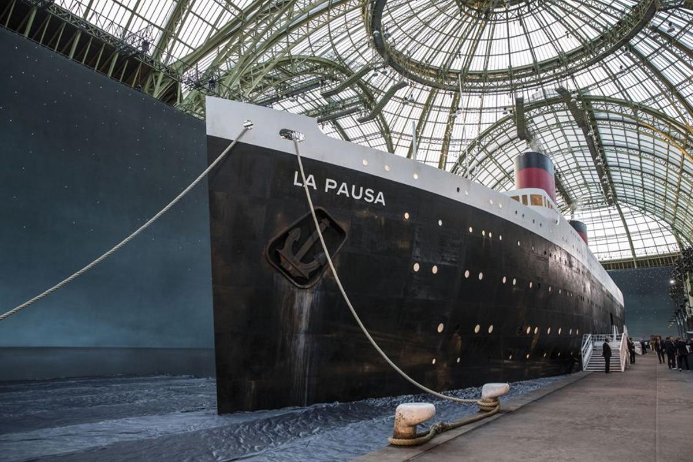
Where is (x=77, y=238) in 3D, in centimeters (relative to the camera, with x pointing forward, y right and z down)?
(1269, -786, 23)

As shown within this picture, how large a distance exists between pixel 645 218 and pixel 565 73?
145 ft

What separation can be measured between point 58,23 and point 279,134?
41.7ft

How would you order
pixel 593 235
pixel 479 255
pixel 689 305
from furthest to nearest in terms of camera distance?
1. pixel 593 235
2. pixel 689 305
3. pixel 479 255

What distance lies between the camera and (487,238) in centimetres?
1001

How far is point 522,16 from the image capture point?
26.7 meters

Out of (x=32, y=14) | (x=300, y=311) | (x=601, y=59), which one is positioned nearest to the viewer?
(x=300, y=311)

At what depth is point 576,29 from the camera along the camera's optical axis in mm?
26703

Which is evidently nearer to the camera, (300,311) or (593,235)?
(300,311)

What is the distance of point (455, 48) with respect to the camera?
2856 cm

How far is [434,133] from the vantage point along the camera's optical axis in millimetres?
36188

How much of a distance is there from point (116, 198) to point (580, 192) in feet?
195

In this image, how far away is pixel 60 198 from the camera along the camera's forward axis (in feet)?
40.6

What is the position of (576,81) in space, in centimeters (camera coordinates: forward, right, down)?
(3164, 1671, -1087)

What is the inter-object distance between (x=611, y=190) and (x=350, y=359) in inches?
2283

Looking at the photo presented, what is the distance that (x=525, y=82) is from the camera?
29312 mm

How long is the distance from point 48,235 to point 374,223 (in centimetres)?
971

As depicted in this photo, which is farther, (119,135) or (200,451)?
(119,135)

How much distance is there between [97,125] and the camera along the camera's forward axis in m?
13.5

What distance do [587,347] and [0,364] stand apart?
19921mm

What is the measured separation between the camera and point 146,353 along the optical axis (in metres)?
14.2

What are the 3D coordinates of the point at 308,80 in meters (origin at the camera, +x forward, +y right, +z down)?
(27.41, -2.39, -9.49)

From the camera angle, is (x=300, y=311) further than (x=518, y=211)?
No
